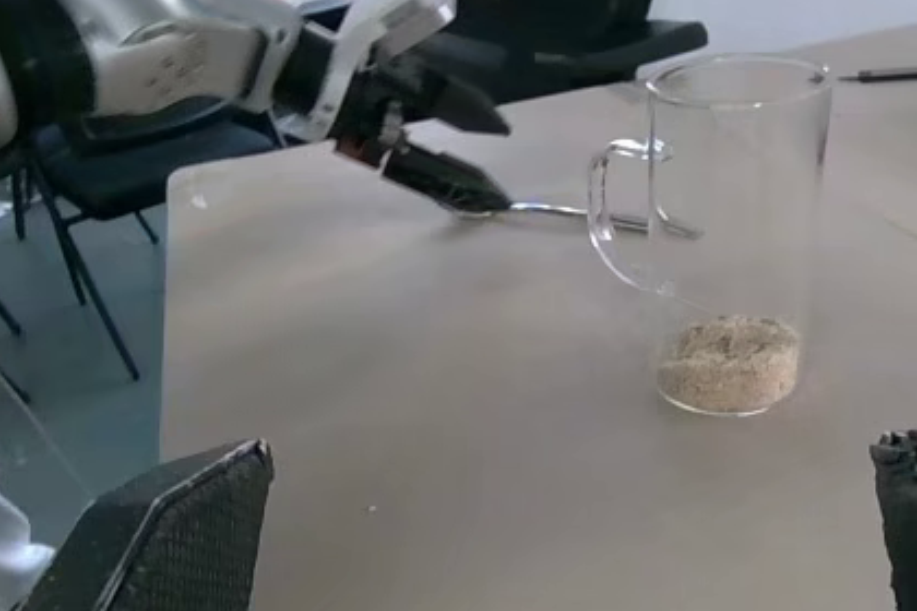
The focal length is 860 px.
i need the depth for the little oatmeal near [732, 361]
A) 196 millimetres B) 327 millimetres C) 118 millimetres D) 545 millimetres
B)
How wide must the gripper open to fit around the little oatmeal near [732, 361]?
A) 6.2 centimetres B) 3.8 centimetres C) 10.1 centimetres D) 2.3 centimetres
B)
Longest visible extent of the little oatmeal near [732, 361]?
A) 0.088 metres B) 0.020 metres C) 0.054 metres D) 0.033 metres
C)
